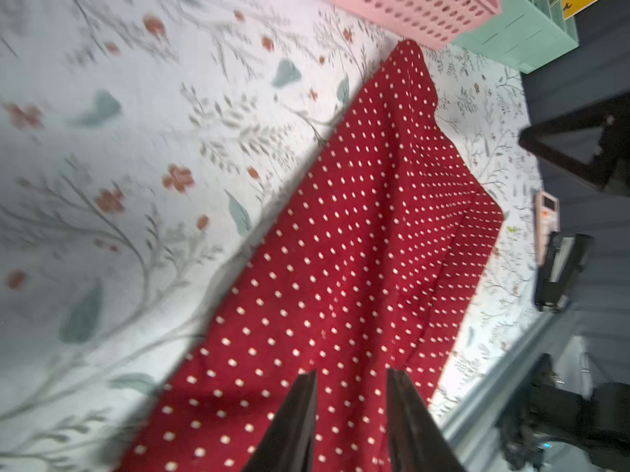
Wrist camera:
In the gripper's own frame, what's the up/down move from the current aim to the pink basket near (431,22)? Up: 15.5 cm
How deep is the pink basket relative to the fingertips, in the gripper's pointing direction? 31.0 cm
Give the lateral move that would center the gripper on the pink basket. Right: 9.5 cm
